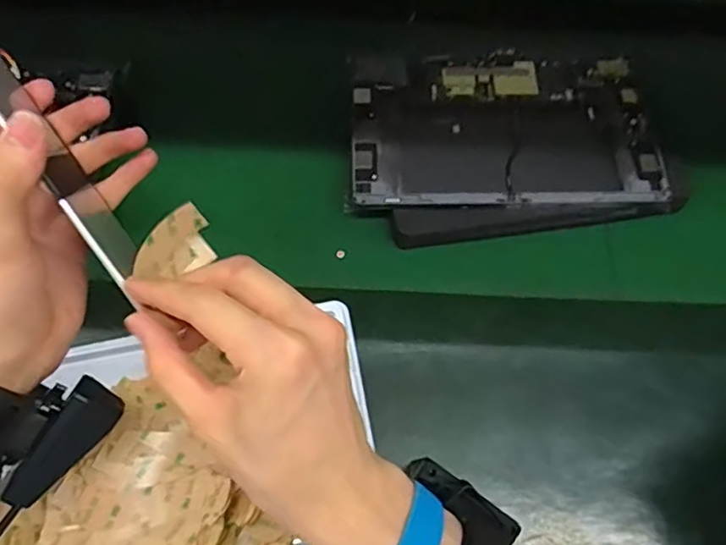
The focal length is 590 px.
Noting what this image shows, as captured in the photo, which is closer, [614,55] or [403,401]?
[403,401]

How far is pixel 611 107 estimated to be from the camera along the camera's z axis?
517 millimetres

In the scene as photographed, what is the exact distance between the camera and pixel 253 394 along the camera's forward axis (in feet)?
0.794

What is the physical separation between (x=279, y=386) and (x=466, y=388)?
0.704ft

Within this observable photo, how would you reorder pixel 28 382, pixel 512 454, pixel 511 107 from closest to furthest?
pixel 28 382
pixel 512 454
pixel 511 107

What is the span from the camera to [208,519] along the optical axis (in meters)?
0.357

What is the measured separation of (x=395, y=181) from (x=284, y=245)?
4.12 inches

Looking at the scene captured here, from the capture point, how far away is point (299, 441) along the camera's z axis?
9.61 inches

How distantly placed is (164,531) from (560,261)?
339 millimetres

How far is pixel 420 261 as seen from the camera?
0.472 m

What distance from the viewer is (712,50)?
55.2 centimetres

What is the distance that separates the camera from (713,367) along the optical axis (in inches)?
17.13

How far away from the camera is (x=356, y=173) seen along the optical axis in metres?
0.479

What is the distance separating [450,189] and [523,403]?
0.583 ft

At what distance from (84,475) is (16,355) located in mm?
128

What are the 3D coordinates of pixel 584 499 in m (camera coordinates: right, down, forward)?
(0.149, 0.153, 0.397)

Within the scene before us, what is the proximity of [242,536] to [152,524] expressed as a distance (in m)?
0.056

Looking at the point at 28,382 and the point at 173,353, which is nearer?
the point at 173,353

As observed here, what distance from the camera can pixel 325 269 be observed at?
47.2 centimetres

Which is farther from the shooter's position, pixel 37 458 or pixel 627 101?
pixel 627 101

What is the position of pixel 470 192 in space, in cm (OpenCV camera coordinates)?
(8.7, -6.5, 47.7)

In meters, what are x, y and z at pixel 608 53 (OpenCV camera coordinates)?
(0.230, -0.204, 0.549)

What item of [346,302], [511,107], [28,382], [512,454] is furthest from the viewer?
[511,107]
